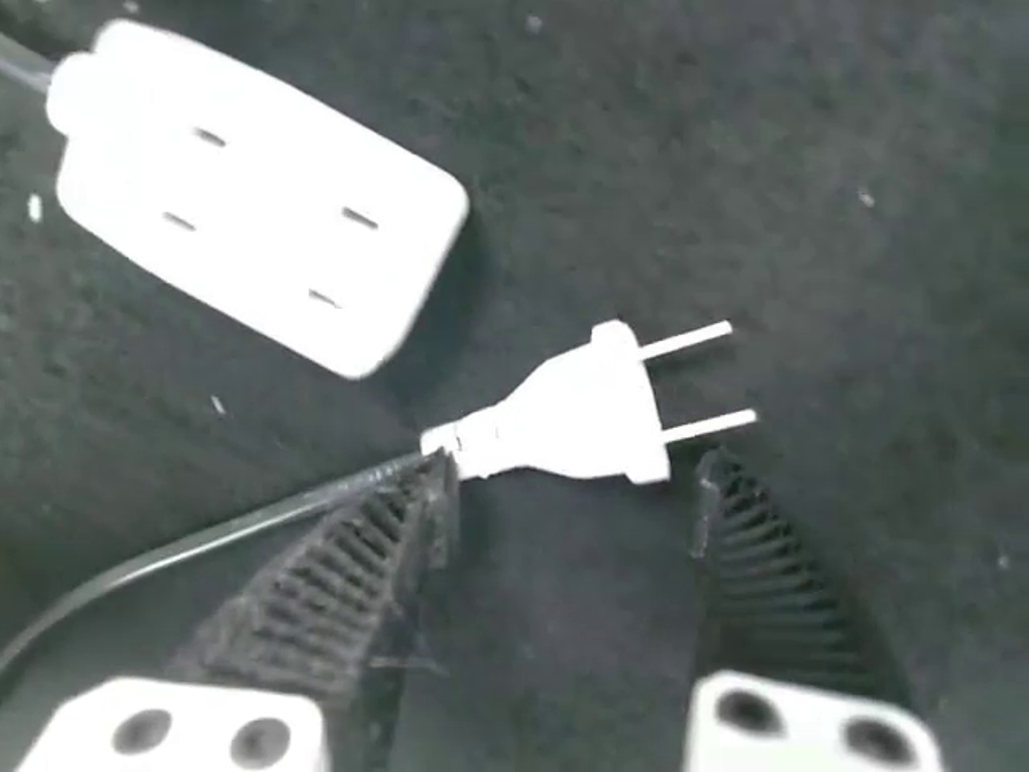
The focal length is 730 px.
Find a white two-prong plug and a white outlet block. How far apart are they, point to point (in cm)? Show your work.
White two-prong plug: at (563, 417), depth ≈ 11.4 cm
White outlet block: at (258, 193), depth ≈ 10.6 cm
Offset across the image ≈ 5.6 cm
Depth offset = 11.4 - 10.6 = 0.8 cm
Straight-line distance = √(offset across the image² + depth offset²) = √(5.6² + 0.8²) = 5.7 cm
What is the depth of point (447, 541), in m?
0.121
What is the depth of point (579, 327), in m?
0.113
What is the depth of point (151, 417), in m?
0.124
